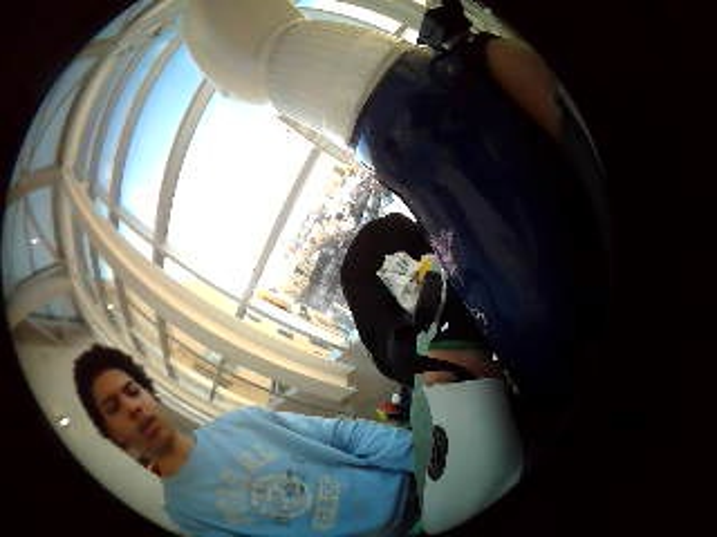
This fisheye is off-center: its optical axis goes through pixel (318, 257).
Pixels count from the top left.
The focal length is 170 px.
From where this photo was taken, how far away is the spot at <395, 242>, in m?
~0.667 metres

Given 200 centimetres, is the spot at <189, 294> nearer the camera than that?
yes

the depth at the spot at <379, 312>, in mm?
~618 millimetres

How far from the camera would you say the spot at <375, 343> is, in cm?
~58.0 centimetres

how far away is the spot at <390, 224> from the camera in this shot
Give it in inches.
~26.9 inches

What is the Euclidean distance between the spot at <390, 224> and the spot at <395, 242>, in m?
~0.079 metres

